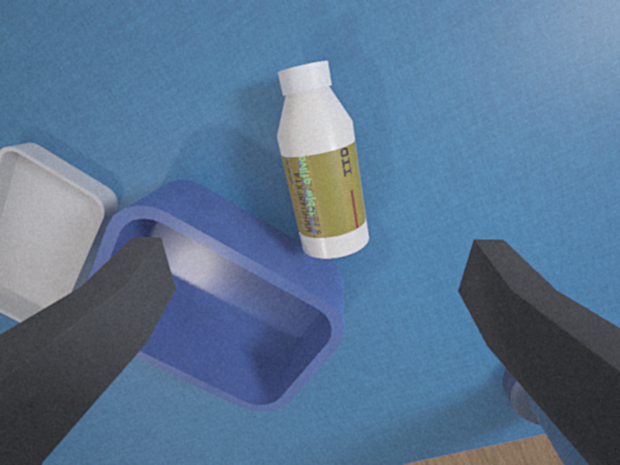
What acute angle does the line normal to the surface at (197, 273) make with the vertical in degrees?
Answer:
about 0 deg
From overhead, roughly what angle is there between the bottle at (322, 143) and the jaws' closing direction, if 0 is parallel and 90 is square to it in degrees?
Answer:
about 79 deg
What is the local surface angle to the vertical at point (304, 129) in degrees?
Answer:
about 63 deg
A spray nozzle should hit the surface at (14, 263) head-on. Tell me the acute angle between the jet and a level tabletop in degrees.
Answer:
about 90 deg
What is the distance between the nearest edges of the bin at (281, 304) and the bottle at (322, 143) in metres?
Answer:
about 0.010 metres
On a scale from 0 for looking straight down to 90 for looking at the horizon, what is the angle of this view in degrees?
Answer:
about 25 deg
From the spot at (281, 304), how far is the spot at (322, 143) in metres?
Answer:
about 0.155 metres
